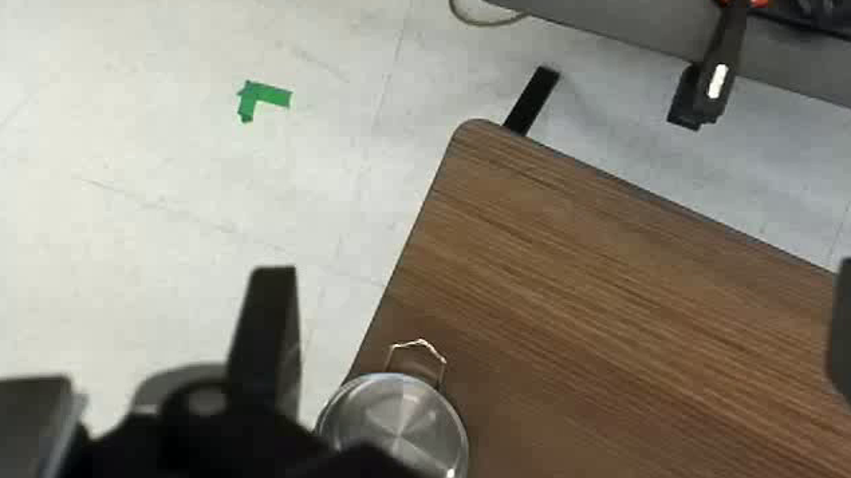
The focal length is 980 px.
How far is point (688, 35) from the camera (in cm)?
59.4
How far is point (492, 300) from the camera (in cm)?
63.4
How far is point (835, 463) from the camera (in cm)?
59.2
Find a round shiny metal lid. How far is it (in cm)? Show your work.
Location: (387, 413)
Endpoints: (334, 395), (468, 450)
Apparent size = √((468 - 334)² + (450 - 395)²) = 145 px
Physical size ≈ 9.5 cm
Depth = focal length × physical size / apparent size = 980 × 9.5 / 145 = 64.2 cm
